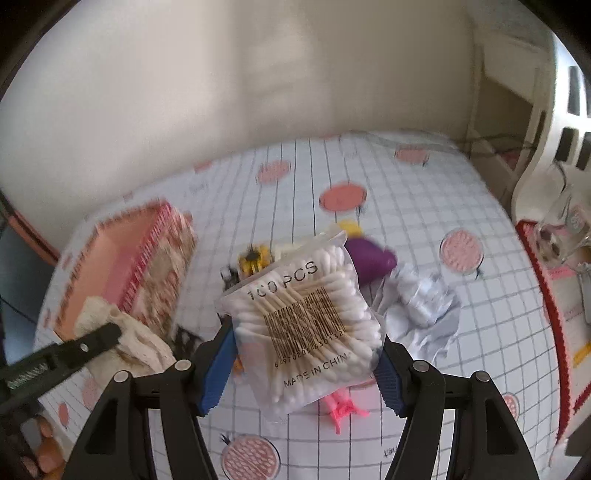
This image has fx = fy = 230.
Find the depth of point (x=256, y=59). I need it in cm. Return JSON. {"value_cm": 34.1}
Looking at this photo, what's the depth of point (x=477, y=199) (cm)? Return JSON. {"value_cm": 23.4}
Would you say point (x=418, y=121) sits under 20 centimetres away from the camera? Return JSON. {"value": false}
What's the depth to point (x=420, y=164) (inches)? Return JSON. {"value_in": 12.8}
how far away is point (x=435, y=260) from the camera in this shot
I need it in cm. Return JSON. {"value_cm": 22.1}
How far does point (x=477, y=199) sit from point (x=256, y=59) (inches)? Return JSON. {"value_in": 18.9}
